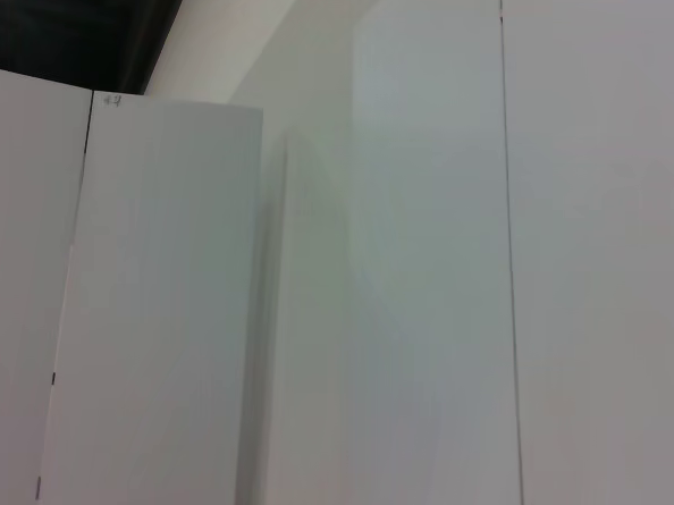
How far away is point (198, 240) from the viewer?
1.327m

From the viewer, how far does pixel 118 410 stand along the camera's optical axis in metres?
1.201

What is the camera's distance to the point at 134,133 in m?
1.355

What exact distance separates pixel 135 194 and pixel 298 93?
1.200 feet

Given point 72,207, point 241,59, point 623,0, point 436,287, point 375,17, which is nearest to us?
point 623,0

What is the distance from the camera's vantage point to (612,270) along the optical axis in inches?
21.33

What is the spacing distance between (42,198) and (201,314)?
1.173 feet

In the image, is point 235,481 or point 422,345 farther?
point 235,481

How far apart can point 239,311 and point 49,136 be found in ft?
1.592

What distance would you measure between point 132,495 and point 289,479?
11.13 inches

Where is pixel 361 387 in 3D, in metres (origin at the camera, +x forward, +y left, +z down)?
(0.899, -0.032, 0.177)

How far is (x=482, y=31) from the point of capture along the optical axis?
742mm

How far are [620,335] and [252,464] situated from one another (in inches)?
34.79

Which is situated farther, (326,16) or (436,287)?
(326,16)

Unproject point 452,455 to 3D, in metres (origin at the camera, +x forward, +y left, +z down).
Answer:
(0.701, -0.117, 0.207)

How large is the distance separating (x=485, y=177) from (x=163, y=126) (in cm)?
84.9

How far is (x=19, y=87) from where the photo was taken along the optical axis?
4.341ft

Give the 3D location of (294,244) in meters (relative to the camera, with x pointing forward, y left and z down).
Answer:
(1.207, 0.075, -0.014)

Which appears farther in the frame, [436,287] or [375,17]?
[375,17]

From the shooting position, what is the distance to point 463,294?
2.348 feet

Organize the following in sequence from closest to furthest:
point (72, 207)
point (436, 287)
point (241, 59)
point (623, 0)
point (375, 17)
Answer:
point (623, 0)
point (436, 287)
point (375, 17)
point (72, 207)
point (241, 59)

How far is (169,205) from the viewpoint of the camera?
52.38 inches

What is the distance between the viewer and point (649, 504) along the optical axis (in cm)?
48.9
